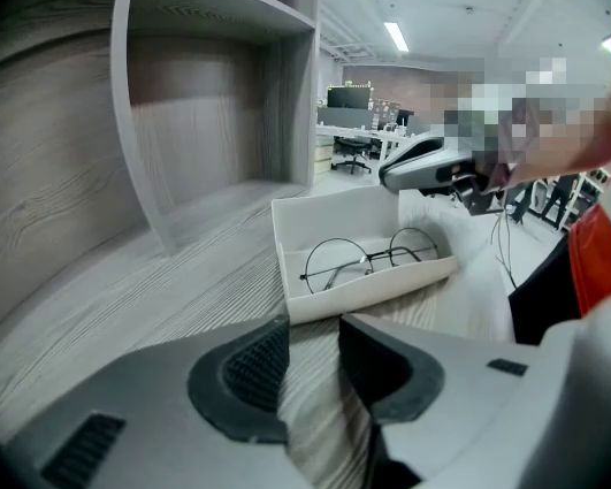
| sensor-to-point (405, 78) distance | 2.333 meters |
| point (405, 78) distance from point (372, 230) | 4.479 meters |
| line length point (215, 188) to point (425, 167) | 0.329 meters |
